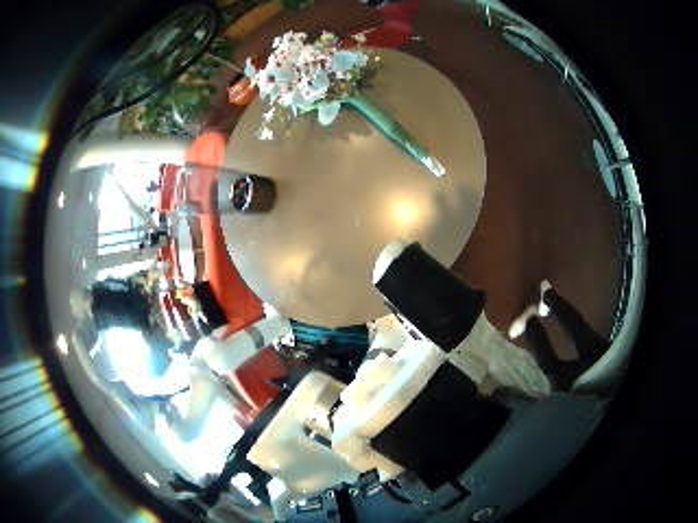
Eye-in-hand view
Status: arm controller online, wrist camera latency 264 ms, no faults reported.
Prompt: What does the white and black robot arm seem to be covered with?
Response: It seems to be covered with hard plastic or painted metal.

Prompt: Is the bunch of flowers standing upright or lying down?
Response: Lying down

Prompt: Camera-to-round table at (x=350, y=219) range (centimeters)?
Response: Around 36.4 centimetres.

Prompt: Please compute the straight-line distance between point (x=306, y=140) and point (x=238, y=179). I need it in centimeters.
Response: About 20.6 centimetres, straight-line.

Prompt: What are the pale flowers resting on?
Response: The pale flowers are resting on the round table.

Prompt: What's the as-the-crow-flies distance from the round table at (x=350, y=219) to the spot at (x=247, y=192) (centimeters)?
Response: It comes to 29.6 centimetres.

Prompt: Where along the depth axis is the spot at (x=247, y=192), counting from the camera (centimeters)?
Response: 39.5 centimetres.

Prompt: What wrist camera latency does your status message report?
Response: My status message reports a wrist camera latency of 264 ms.

